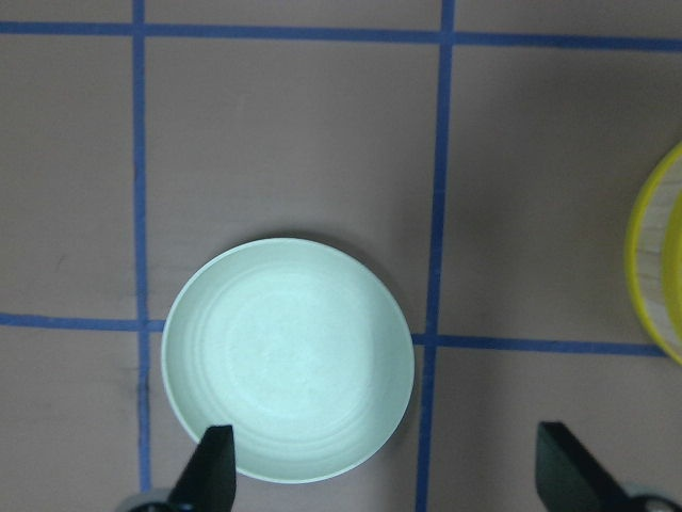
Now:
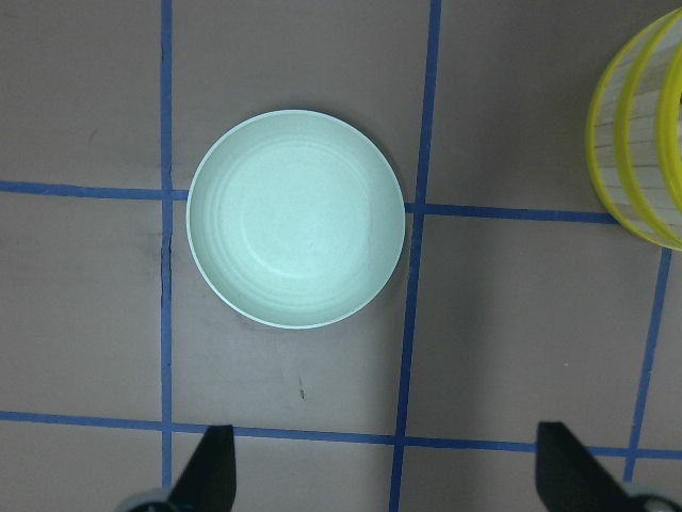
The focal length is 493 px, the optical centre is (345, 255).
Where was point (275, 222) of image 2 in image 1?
[264, 356]
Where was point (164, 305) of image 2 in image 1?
[142, 447]
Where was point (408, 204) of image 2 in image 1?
[417, 335]
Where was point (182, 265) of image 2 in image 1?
[161, 402]
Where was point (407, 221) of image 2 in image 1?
[416, 356]
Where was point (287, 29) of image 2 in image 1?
[274, 143]
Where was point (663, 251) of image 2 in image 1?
out of view
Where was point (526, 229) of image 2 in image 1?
[557, 363]
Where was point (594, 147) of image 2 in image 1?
[635, 273]
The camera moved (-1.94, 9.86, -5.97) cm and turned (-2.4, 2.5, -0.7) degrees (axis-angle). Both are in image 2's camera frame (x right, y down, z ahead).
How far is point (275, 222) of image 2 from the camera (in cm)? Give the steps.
In image 1: (264, 356)
Lens distortion: small
Without the rotation = (264, 356) rotated by (2.4, -2.5, 0.7) degrees = (241, 334)
Shift in y = 334 - 222 = 112 px
Pixels from centre = 334 - 255 = 79 px
Depth = (focal length · move down - pixels from centre · move ahead) / shift = (493 · 9.86 - 79 · (-5.97)) / 112 = (4860.98 - (-471.63)) / 112 = 5332.61 / 112 = 47.6 cm
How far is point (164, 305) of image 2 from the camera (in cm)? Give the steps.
In image 1: (142, 447)
Lens distortion: small
Without the rotation = (142, 447) rotated by (2.4, -2.5, 0.7) degrees = (117, 424)
Shift in y = 424 - 305 = 119 px
Pixels from centre = 424 - 255 = 169 px
Depth = (focal length · move down - pixels from centre · move ahead) / shift = (493 · 9.86 - 169 · (-5.97)) / 119 = (4860.98 - (-1008.93)) / 119 = 5869.91 / 119 = 49.3 cm
